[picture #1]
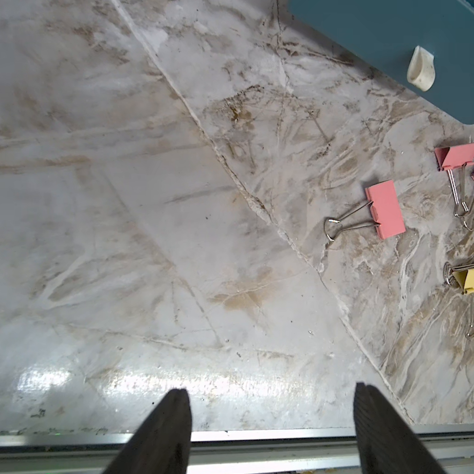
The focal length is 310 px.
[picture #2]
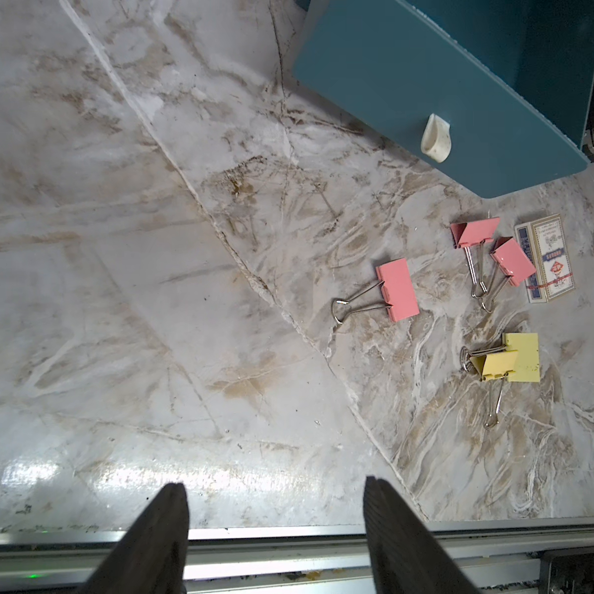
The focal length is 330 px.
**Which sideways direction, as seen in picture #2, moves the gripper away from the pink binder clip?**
Left.

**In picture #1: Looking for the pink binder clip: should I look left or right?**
Right.

